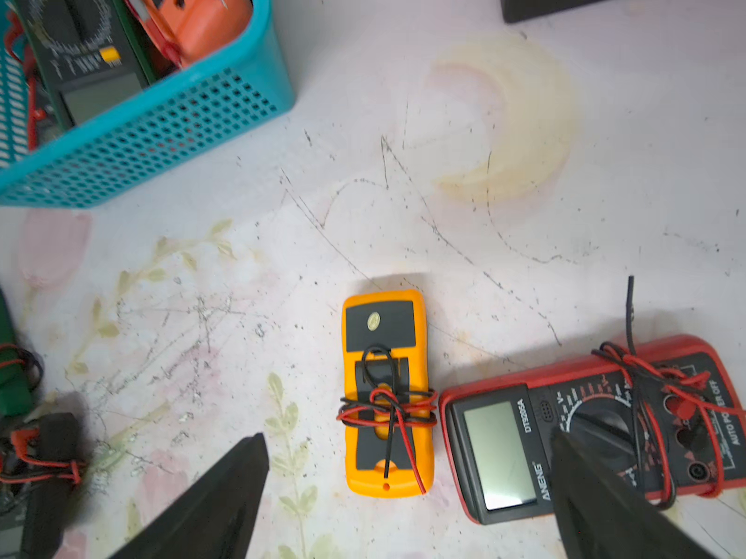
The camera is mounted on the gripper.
Relative to my fingers, the red meter is on my right.
The axial distance from the jaws to the yellow multimeter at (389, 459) is 74 mm.
The side-to-side move that centers the gripper on the turquoise basket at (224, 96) is 153 mm to the left.
